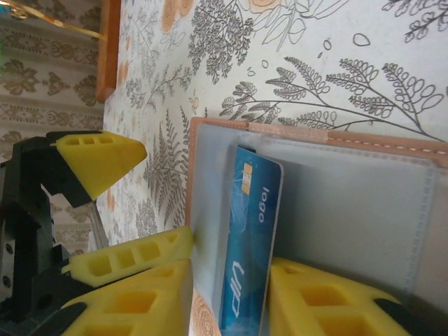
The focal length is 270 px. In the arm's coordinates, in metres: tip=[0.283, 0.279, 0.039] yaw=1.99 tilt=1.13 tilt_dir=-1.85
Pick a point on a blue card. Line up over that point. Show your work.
Blue card: pixel (250, 231)
Where the gripper would land: (243, 270)
Gap right in the image ≈ 0.005 m
Gap up in the image ≈ 0.014 m
Image right, in the arm's axes = (cos(yaw), sin(yaw)) = (cos(1.99), sin(1.99)) = (-0.407, 0.913)
Image up, in the arm's axes = (-sin(yaw), cos(yaw)) = (-0.913, -0.407)
Move = gap right × image right + gap up × image up = 0.005 × (-0.407, 0.913) + 0.014 × (-0.913, -0.407) = (-0.015, -0.001) m
New position = tip + move = (0.283, 0.279) + (-0.015, -0.001) = (0.268, 0.278) m
Length of the move = √((-0.015)² + (-0.001)²) = 0.015 m
Lined up to begin with (within 0.02 m)? 0.015 < 0.02, so yes
